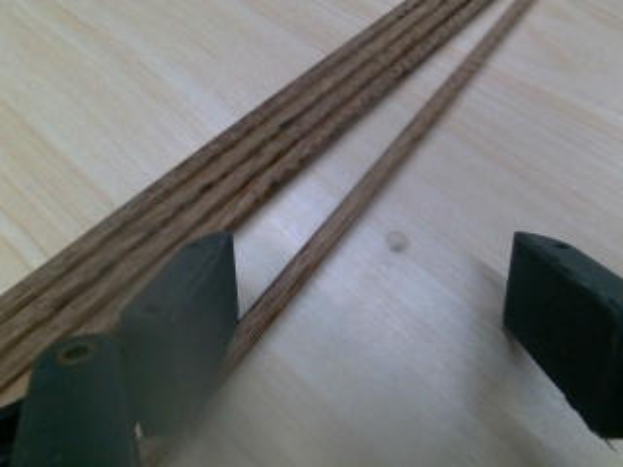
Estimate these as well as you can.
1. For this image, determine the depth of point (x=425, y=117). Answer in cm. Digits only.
12.9
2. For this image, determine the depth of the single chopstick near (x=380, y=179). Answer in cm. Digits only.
12.1
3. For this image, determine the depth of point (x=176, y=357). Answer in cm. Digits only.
6.5
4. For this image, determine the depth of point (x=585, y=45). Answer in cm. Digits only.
13.8
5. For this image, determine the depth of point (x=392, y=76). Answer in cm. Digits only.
13.1
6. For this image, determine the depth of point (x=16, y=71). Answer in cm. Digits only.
14.6
